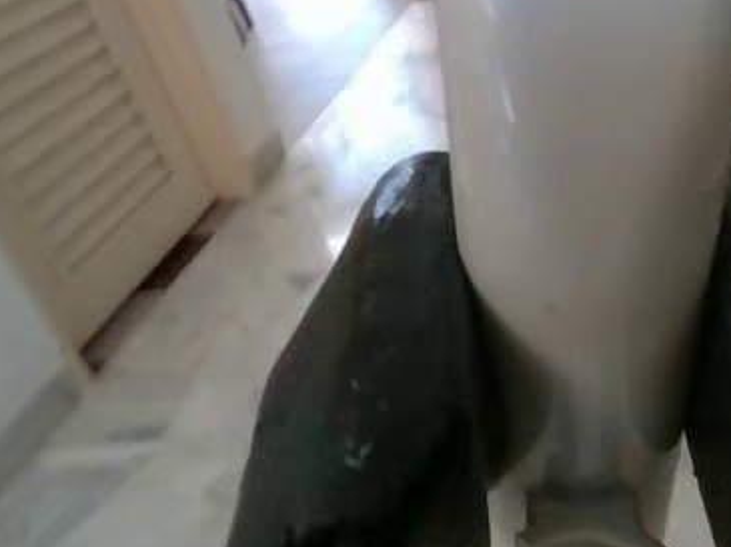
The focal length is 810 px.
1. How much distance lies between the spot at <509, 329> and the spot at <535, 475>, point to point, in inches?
0.7 inches
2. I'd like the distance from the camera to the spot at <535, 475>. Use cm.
7.5 centimeters
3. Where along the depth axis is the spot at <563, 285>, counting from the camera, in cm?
6.1 centimeters
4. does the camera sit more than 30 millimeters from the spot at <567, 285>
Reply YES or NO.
YES
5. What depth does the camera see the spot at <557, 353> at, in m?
0.065 meters
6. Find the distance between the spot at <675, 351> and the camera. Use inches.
2.6 inches
